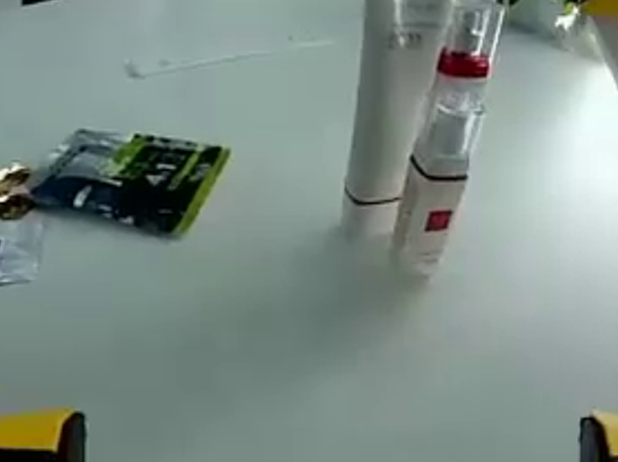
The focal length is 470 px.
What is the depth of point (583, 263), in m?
0.329
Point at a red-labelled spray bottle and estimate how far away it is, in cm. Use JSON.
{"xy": [443, 136], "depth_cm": 23.7}
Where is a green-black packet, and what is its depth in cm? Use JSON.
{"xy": [136, 178], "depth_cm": 34.2}
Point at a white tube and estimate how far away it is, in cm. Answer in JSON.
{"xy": [392, 89], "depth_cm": 25.6}
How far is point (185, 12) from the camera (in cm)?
74.2
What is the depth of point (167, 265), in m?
0.281
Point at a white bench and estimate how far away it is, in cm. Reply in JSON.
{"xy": [218, 345], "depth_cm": 24.1}
